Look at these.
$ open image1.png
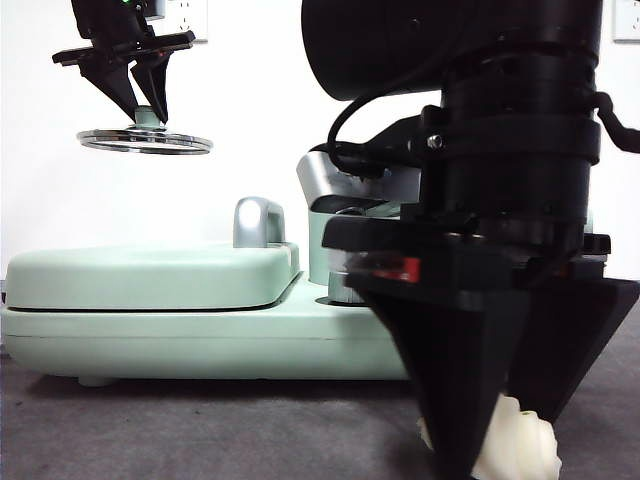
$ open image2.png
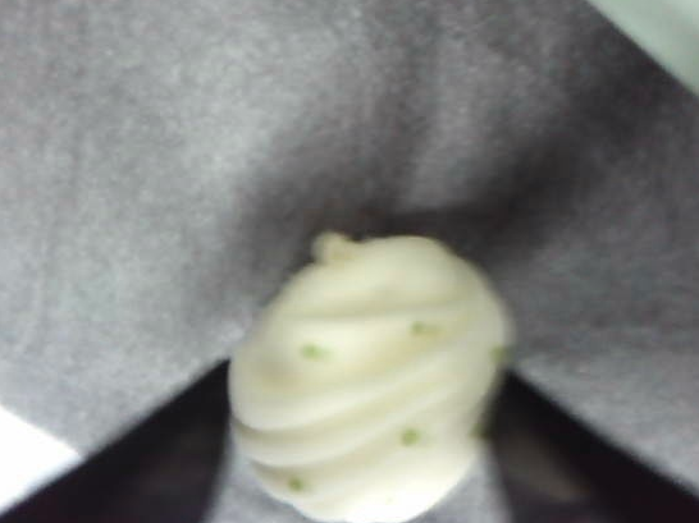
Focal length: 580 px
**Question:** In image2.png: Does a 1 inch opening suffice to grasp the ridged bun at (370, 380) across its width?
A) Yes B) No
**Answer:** B)

